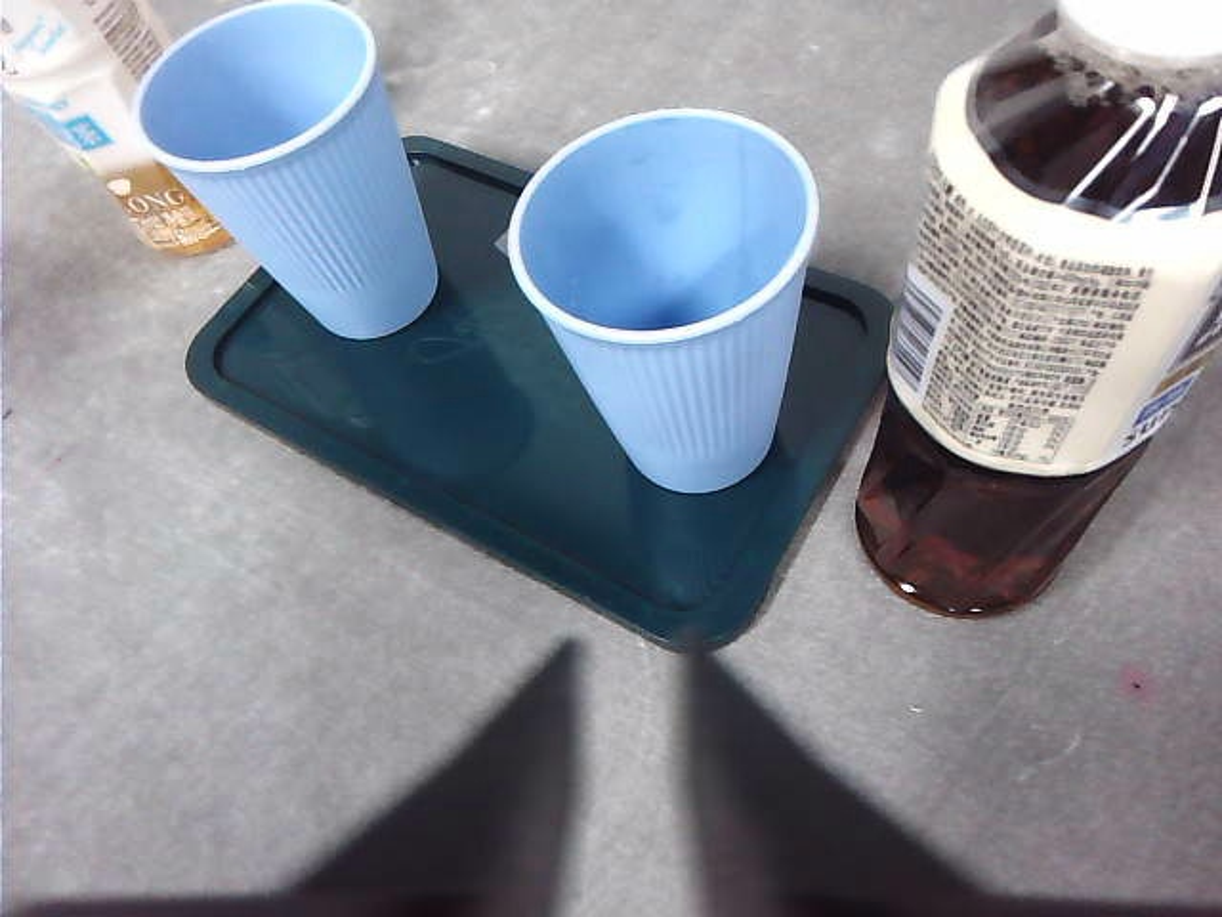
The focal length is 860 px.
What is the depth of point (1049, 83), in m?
0.143
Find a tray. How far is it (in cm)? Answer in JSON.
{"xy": [461, 415], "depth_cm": 34.0}
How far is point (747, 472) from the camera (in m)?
0.302
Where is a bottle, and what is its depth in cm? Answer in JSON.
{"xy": [1058, 319], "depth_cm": 15.1}
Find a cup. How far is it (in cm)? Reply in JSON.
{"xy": [264, 106], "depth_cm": 32.7}
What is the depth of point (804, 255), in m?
0.216
